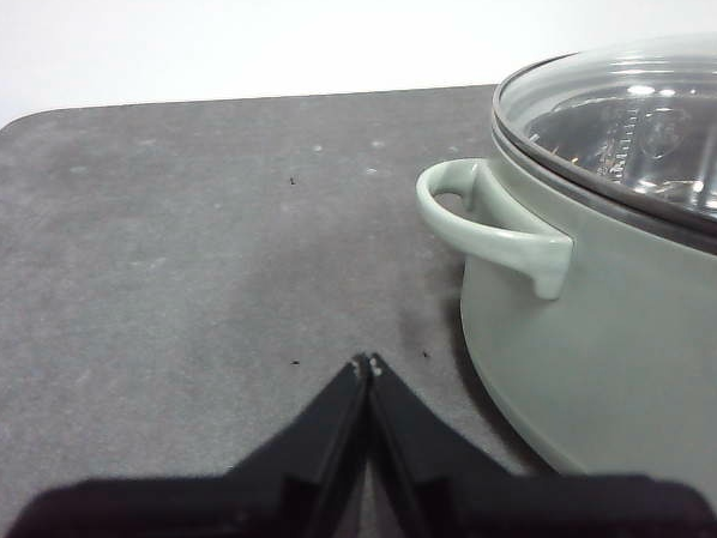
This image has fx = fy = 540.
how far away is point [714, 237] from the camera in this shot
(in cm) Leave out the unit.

14

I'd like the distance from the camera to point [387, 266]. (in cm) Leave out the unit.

38

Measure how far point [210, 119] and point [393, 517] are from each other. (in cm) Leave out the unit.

63

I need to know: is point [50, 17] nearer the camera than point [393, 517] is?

No

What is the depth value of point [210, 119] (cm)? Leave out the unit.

65

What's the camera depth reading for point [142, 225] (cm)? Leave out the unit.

44

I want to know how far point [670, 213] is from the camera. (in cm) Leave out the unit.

15

